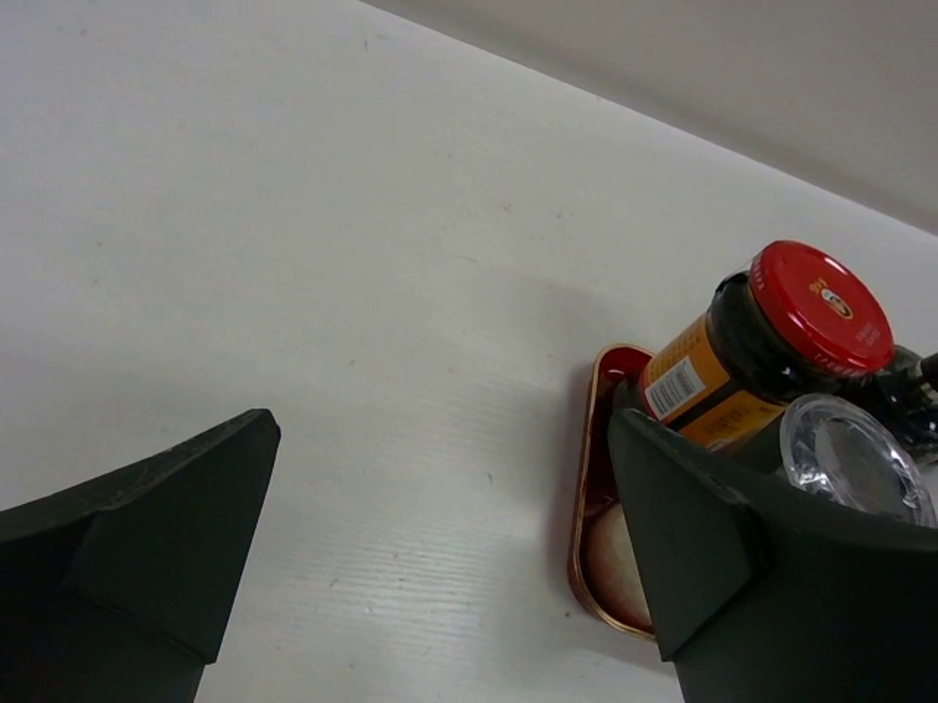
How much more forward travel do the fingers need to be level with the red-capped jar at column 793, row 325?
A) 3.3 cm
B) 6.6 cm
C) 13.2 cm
B) 6.6 cm
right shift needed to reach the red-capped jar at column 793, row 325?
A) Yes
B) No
A) Yes
